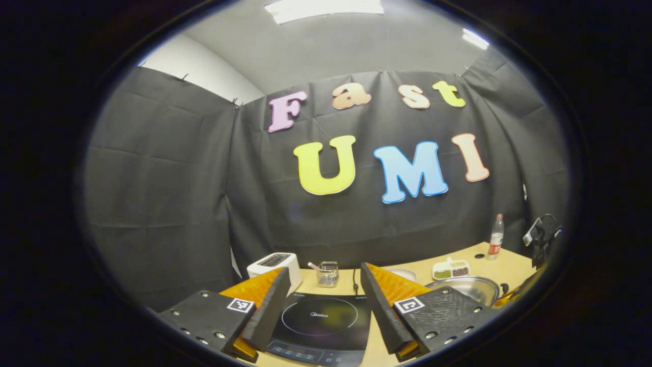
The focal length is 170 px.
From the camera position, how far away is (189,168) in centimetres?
71.5

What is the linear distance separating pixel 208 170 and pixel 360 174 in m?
0.936

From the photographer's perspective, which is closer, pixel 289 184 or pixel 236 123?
pixel 289 184

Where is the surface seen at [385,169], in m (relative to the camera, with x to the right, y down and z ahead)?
(0.308, -0.103, 0.798)

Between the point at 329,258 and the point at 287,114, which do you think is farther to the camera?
the point at 287,114

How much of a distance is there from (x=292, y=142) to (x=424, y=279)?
1050 millimetres

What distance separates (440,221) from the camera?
0.691 m

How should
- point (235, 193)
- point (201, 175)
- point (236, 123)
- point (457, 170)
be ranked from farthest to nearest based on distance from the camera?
point (236, 123), point (235, 193), point (201, 175), point (457, 170)

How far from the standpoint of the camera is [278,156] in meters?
0.935

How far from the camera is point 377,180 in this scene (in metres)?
0.801

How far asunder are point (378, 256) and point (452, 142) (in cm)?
85.2

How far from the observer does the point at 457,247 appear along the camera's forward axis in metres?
0.627

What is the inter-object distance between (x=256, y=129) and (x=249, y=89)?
4.979ft

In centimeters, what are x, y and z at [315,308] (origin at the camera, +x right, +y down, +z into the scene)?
(-3.2, 41.6, 35.9)

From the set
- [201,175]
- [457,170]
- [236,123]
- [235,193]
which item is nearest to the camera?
[457,170]

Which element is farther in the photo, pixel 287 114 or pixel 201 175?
pixel 287 114

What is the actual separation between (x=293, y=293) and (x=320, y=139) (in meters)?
0.863

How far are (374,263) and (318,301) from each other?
0.456m

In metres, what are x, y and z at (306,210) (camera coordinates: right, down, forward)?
(-0.104, 0.141, 0.856)

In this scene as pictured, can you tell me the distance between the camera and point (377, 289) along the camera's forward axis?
0.095 metres

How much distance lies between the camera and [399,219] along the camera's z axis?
2.480 ft

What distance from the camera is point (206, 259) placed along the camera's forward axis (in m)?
0.648

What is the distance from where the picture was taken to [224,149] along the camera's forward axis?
100.1 centimetres
